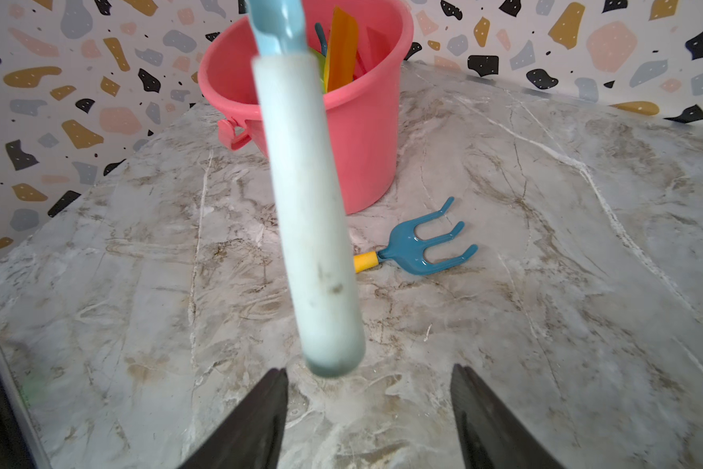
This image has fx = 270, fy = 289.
The remaining forward travel before the fingers are even with the yellow shovel located at 343,49 is 10.8 inches.
In end-effector coordinates, the vertical delta from the gripper's pointing axis to the yellow shovel located at 343,49 is 4.7 inches up.
Horizontally, the yellow shovel located at 343,49 is offset from the gripper to the left.
